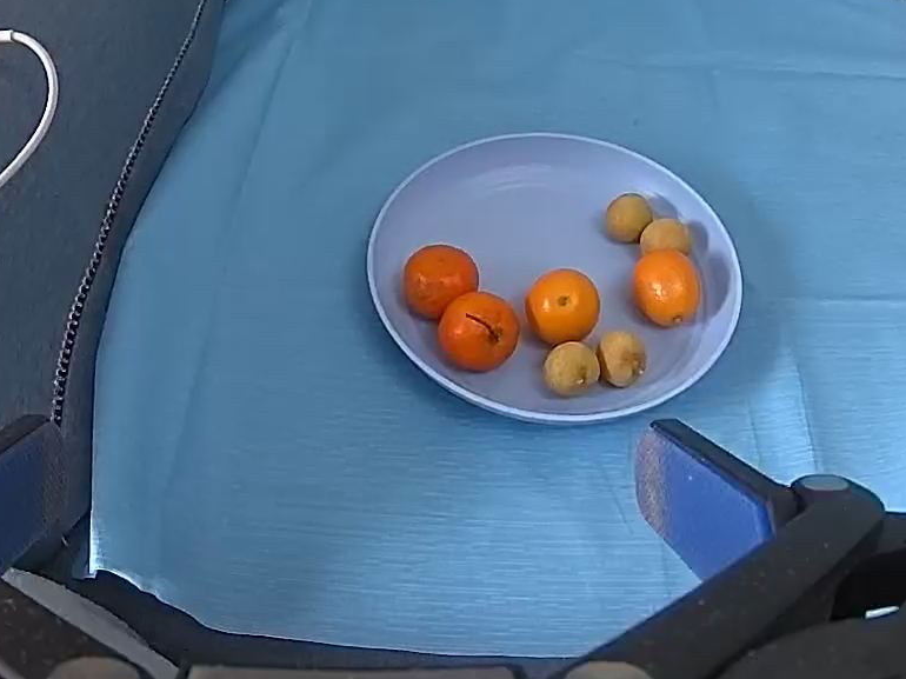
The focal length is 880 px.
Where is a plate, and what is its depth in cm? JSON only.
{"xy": [498, 180], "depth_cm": 50.3}
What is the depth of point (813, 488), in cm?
9.3
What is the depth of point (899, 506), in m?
0.34
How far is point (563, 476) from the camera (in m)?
0.38
